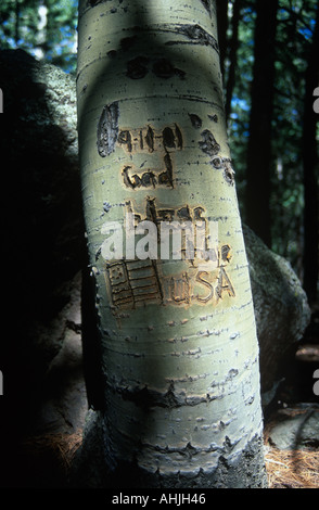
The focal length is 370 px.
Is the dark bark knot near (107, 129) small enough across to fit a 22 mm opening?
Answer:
no
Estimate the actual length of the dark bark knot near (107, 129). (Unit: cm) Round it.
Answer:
10 cm
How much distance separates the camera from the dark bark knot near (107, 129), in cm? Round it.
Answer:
72 cm
